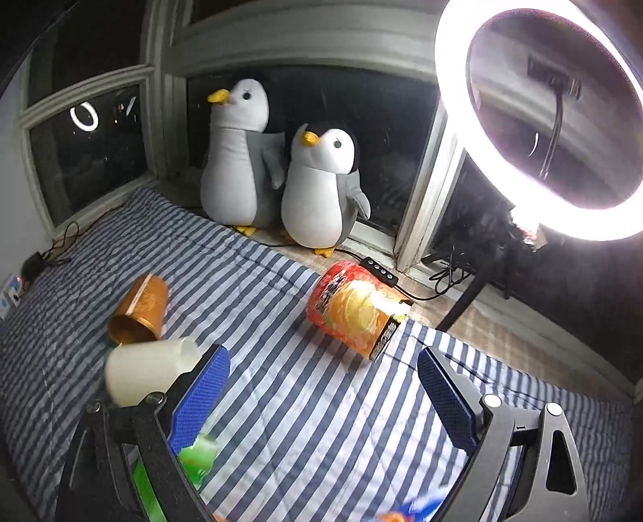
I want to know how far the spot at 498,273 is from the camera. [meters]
0.385m

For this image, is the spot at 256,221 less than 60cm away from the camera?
yes

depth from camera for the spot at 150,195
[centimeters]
48.3cm

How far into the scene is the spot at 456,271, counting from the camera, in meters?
0.378m

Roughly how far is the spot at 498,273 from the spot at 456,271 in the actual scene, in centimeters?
10.8cm

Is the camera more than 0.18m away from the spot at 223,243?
yes

